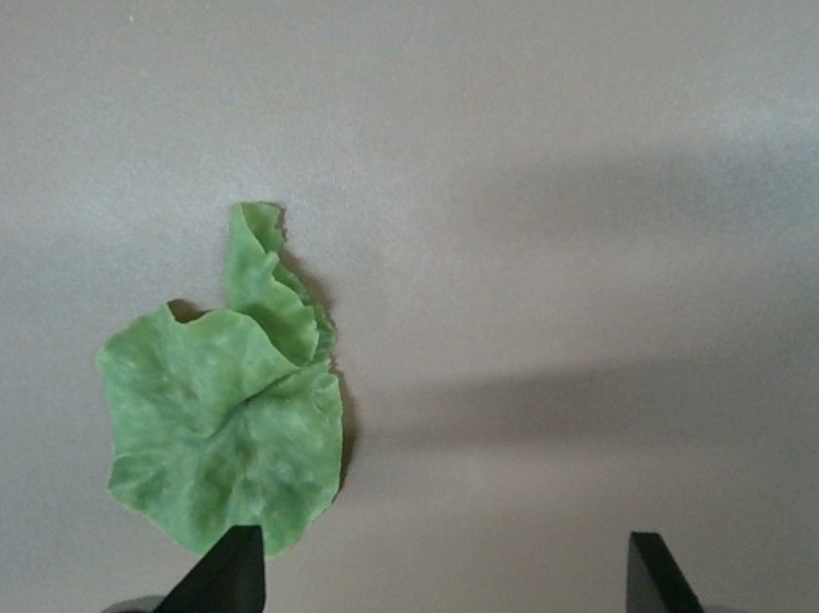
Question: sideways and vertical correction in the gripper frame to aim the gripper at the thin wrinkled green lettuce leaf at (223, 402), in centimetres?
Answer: 9 left; 3 up

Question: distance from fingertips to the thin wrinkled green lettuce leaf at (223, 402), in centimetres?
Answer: 12

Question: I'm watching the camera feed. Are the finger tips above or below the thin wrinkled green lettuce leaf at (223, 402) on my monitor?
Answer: below

